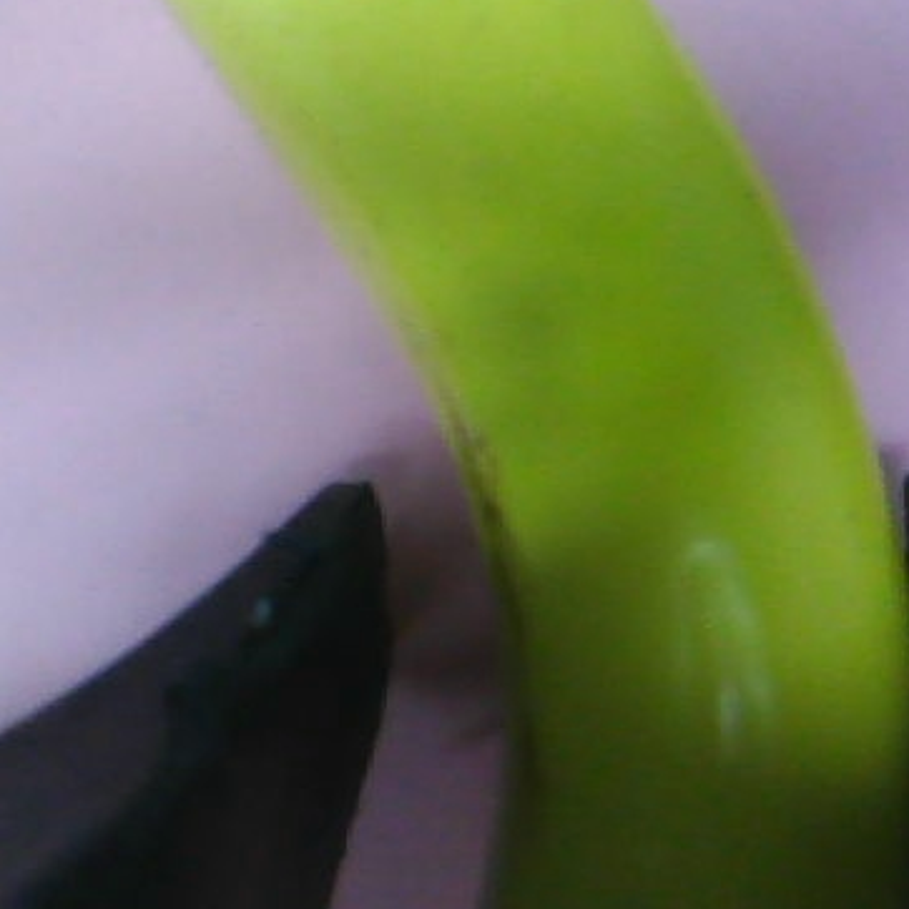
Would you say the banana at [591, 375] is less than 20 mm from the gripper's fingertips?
No.
